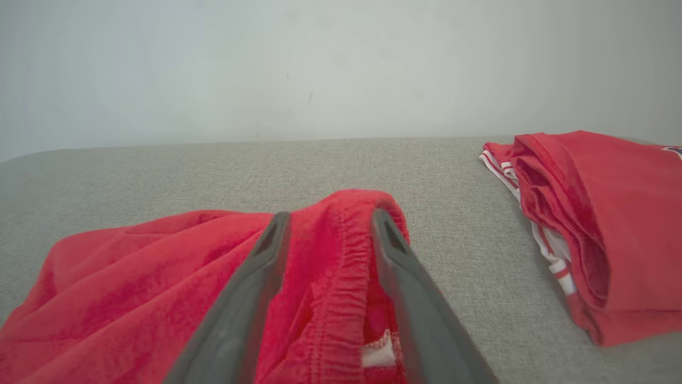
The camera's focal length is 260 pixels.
the point at (517, 258) z distance from camera: 175 mm.
sensor-to-point at (447, 175) distance: 251 mm.
nearer to lens (the point at (405, 201) / the point at (400, 253)): The point at (400, 253).
the point at (416, 165) range from camera: 270 mm.
the point at (157, 114) range from camera: 496 mm.
depth reading for the point at (200, 96): 465 mm.
spatial distance the point at (447, 175) to the point at (517, 258): 103 mm.
